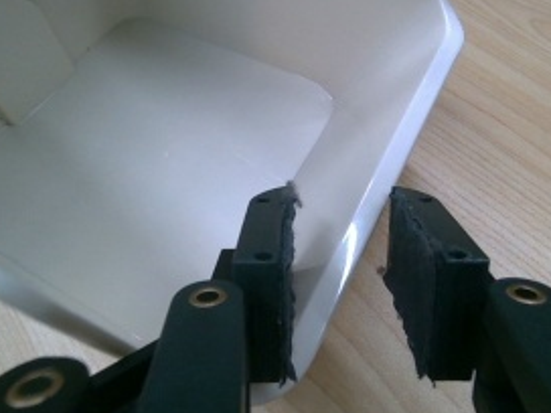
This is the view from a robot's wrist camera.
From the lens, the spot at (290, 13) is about 177 mm away.
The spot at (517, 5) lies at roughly 217 mm from the camera.
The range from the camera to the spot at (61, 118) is 200 mm.
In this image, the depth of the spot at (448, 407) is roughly 133 mm.
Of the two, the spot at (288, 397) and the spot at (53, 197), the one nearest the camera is the spot at (288, 397).
